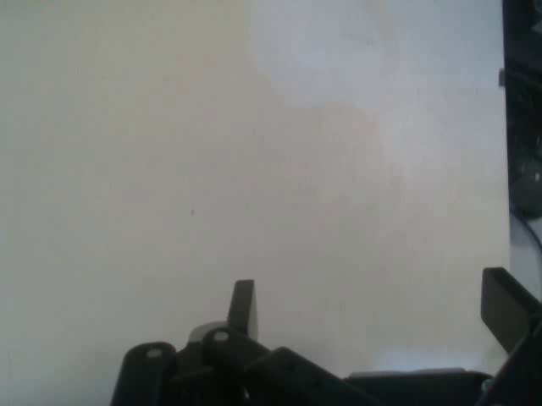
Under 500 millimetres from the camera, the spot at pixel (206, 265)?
yes
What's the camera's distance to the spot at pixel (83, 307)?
323 millimetres
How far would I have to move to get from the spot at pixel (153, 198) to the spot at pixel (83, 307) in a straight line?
81 millimetres
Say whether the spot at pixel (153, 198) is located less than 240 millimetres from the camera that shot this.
no
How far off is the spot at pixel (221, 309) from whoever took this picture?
330 millimetres
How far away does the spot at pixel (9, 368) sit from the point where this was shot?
315 millimetres
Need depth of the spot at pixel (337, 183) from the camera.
347 millimetres
